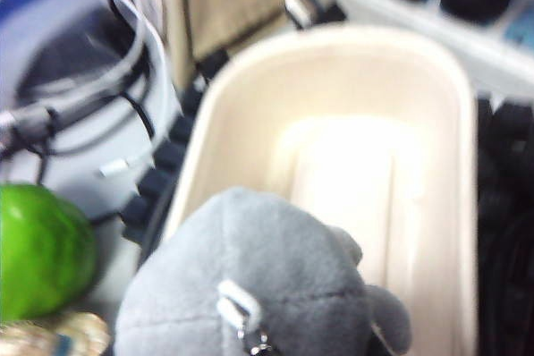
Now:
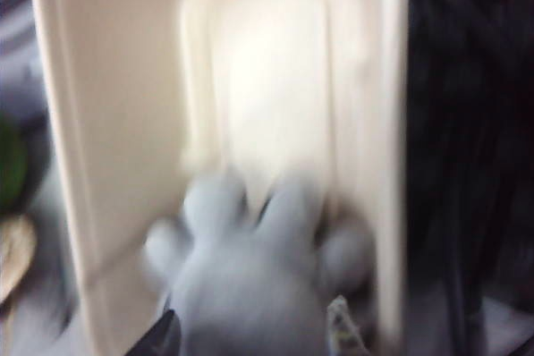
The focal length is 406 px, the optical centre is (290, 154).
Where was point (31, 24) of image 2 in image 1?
[103, 129]
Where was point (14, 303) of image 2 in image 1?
out of view
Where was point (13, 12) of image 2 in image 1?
[87, 117]
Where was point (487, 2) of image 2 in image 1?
[508, 137]
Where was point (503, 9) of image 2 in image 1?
[523, 144]
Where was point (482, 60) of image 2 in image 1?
[508, 189]
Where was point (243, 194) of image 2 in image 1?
hidden
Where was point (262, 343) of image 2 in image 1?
out of view
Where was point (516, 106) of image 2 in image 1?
out of view
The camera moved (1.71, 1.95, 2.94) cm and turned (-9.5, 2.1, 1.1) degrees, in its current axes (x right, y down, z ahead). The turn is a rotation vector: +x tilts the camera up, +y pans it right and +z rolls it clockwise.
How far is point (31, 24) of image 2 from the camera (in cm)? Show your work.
Match in image 1: (103, 129)
Lens distortion: small
With the camera's turn undone = (103, 129) rotated by (9.5, -2.1, -1.1) degrees = (79, 63)
Shift in x = 79 − 31 = 48 px
Pixels from centre = 79 − 290 = -211 px
Depth = (focal length × move right − pixels from centre × move ahead) ÷ shift = (406 × 1.71 − (-211) × 2.94) ÷ 48 = (694.26 − (-620.34)) ÷ 48 = 1314.6 ÷ 48 = 27.4 cm
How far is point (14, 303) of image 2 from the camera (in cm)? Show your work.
Match in image 1: out of view, so can't triangulate
Depth ≈ 16.8 cm
